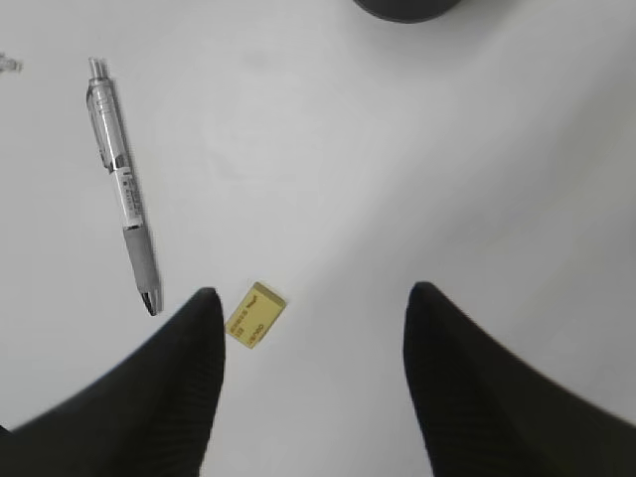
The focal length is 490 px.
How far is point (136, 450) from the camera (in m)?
0.065
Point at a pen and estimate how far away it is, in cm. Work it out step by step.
Position in the image: (100, 94)
Edge pixels: (91, 58), (153, 315)
Size in the image = √((153 - 91)² + (315 - 58)²) = 264 px
True size ≈ 14.9 cm
Distance from the camera = focal length · true size / size in the image = 490 · 14.9 / 264 = 27.7 cm
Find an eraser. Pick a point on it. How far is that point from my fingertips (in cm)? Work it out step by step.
Where the fingertips would meet: pixel (314, 322), depth ≈ 12.1 cm
Eraser: pixel (261, 305), depth ≈ 27.8 cm
Ahead = object depth - fingertip depth = 27.8 - 12.1 = 15.7 cm
Right of the fingertips ≈ -3.2 cm
Down from the fingertips ≈ 2.3 cm
Distance = √(ahead² + right² + down²) = √(15.7² + (-3.2)² + 2.3²) = 16.2 cm
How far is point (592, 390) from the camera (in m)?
0.284
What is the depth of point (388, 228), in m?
0.275
